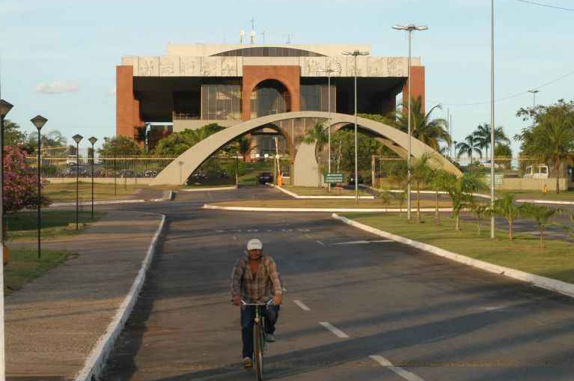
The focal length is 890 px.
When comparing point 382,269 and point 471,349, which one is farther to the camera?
point 382,269

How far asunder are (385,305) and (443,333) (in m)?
3.10

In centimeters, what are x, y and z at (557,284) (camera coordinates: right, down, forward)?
(539, 188, 1774)

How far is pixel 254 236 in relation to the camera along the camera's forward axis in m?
32.5

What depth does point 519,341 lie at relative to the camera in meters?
11.7

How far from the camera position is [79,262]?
858 inches

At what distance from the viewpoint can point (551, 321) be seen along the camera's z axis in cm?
1346

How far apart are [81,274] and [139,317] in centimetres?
522

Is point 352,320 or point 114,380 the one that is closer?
point 114,380

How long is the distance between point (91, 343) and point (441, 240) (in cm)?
1919

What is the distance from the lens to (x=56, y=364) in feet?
31.5

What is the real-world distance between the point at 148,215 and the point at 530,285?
28346mm

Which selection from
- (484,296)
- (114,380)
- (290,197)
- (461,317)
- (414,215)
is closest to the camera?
(114,380)

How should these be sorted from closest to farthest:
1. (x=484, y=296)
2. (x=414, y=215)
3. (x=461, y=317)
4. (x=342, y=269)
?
(x=461, y=317)
(x=484, y=296)
(x=342, y=269)
(x=414, y=215)

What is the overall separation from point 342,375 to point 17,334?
182 inches

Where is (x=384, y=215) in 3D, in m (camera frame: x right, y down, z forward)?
(4.87, 1.24, 44.44)

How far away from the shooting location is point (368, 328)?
12847 millimetres

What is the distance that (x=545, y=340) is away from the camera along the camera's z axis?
38.3 feet

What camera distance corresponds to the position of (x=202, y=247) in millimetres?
27973

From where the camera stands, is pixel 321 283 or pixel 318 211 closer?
pixel 321 283

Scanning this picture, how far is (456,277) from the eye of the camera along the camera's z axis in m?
19.9

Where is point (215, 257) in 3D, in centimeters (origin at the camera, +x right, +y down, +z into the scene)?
(-199, 186, 2488)

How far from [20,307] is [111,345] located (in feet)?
11.4
